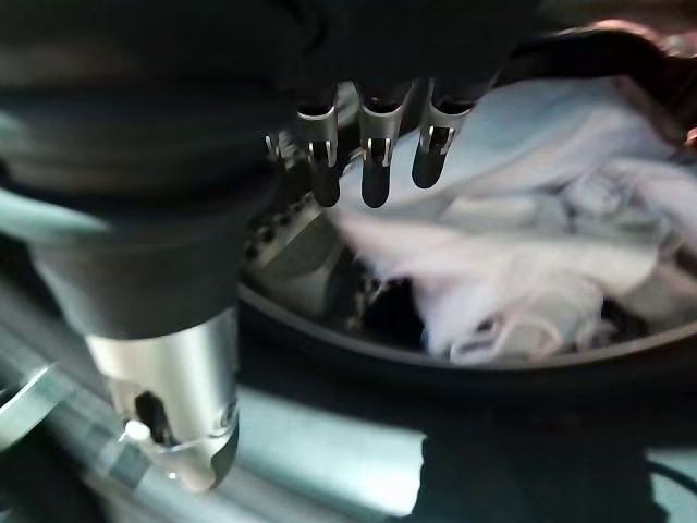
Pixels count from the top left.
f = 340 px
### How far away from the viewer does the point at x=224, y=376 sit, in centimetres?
Around 7.9 centimetres

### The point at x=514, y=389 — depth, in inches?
Around 5.9 inches

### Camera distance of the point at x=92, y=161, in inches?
Around 1.8 inches

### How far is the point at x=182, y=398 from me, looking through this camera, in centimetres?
Around 7.4 centimetres

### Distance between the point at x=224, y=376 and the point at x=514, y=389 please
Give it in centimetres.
Around 13.0 centimetres

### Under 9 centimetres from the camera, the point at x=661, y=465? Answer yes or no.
No

